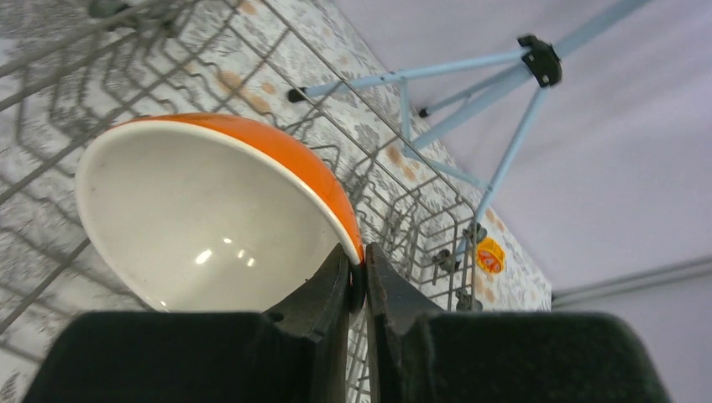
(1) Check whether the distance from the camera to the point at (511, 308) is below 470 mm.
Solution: Nope.
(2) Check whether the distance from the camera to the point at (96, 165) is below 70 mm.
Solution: Nope.
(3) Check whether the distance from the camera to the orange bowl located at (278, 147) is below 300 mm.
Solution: Yep.
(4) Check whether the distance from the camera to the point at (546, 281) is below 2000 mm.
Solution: Yep.
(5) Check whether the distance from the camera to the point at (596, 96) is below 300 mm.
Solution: Nope.
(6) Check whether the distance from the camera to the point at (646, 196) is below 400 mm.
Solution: Nope.
